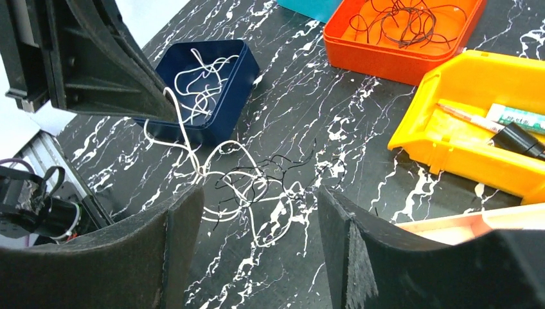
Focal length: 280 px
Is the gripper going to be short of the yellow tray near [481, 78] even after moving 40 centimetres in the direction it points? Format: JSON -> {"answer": false}
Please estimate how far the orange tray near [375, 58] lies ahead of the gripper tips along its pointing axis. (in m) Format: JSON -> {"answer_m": 0.274}
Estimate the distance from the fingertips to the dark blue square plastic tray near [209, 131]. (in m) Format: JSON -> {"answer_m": 0.299}
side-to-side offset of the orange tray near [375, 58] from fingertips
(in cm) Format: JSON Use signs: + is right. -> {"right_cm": 15.6}
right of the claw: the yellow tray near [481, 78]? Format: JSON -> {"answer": true}
